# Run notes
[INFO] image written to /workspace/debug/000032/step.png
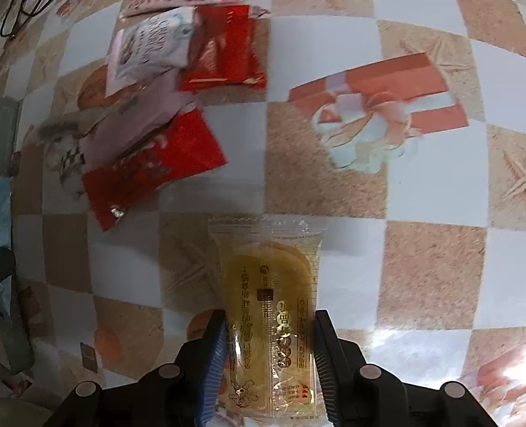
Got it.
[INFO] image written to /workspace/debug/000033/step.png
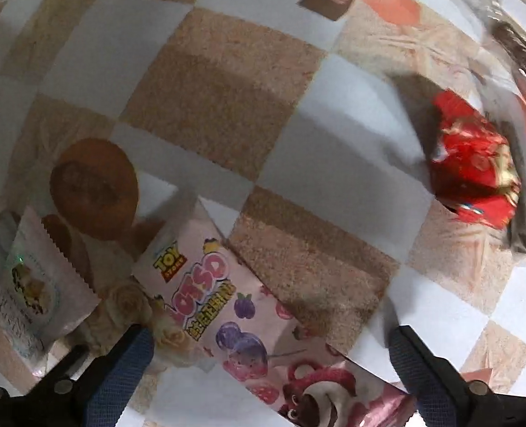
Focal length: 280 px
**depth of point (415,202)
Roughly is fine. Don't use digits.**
one hundred six millimetres

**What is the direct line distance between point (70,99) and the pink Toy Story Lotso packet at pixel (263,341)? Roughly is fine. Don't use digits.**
one hundred forty-one millimetres

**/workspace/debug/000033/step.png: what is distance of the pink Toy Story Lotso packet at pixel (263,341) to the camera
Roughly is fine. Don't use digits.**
ninety-six millimetres

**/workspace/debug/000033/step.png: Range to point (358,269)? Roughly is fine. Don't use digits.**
one hundred eight millimetres

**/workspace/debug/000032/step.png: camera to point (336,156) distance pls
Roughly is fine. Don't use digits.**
one hundred sixty-five millimetres

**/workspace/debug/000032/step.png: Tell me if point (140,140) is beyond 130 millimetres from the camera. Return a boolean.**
true

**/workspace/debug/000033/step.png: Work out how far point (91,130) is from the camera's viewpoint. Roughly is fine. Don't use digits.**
one hundred nine millimetres

